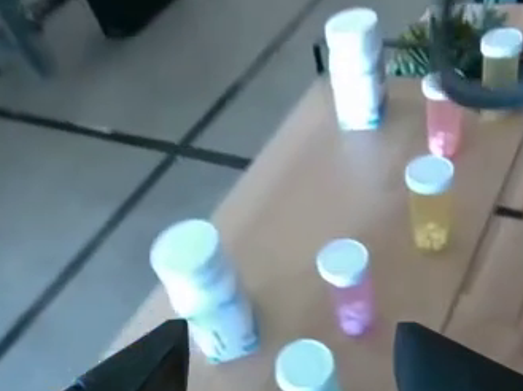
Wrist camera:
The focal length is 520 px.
Does a band rising from the image's bottom edge touch the yellow bottle at x=430, y=172 before it touches the pink bottle at x=340, y=261?
No.
If this photo were printed on thin paper and viewed through the back against a light, would the pink bottle at x=340, y=261 appear to the left or right of the yellow bottle at x=430, y=172?
Right.
If the yellow bottle at x=430, y=172 should be pushed away from the pink bottle at x=340, y=261, do the fingers go on its right or left side in the camera image?
Left.
